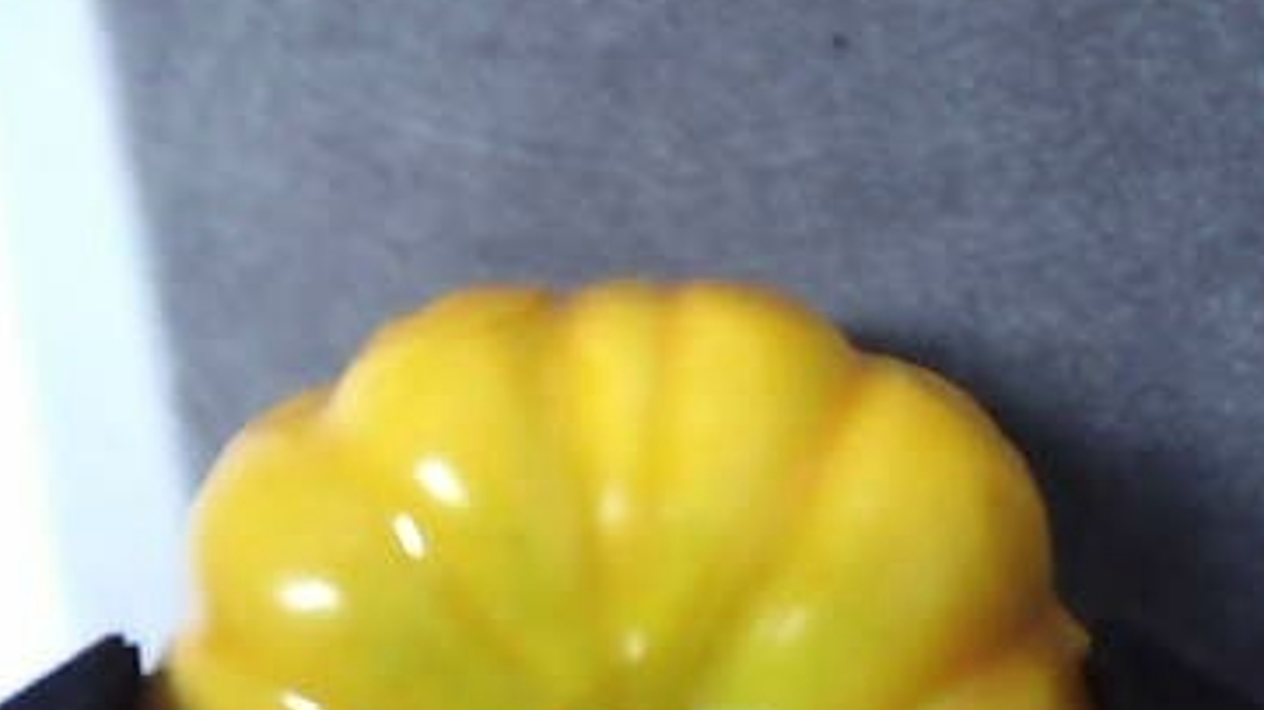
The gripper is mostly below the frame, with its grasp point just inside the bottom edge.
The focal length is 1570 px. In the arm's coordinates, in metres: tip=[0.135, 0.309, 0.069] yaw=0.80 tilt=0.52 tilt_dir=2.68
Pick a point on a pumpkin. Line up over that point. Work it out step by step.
Pumpkin: pixel (624, 680)
Spot straight below the gripper: (622, 684)
Offset right in the image ~ 0.003 m
Offset up in the image ~ 0.003 m
Image right, in the arm's axes = (cos(yaw), sin(yaw)) = (cos(0.80), sin(0.80)) = (0.697, 0.717)
Image up, in the arm's axes = (-sin(yaw), cos(yaw)) = (-0.717, 0.697)
Move = offset right * image right + offset up * image up = 0.003 * (0.697, 0.717) + 0.003 * (-0.717, 0.697) = (0.000, 0.004) m
New position = tip + move = (0.135, 0.309) + (0.000, 0.004) = (0.135, 0.313) m
Length of the move = sqrt(0.000**2 + 0.004**2) = 0.004 m
Lined up to begin with (within 0.02 m)? 0.004 < 0.02, so yes
